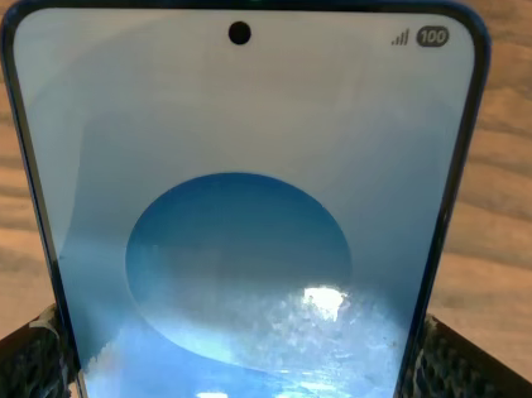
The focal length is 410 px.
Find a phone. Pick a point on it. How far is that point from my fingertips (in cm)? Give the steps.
Where the fingertips would meet: pixel (240, 337), depth ≈ 9.5 cm
Phone: pixel (245, 123), depth ≈ 7.2 cm
Forward = object depth − fingertip depth = 7.2 − 9.5 = -2.3 cm
Right of the fingertips ≈ 0.1 cm
Down from the fingertips ≈ -4.6 cm
Straight-line distance = √(forward² + right² + down²) = √((-2.3)² + 0.1² + (-4.6)²) = 5.1 cm
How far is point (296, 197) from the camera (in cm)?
7.8
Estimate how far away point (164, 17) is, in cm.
6.5
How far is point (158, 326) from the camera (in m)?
0.09
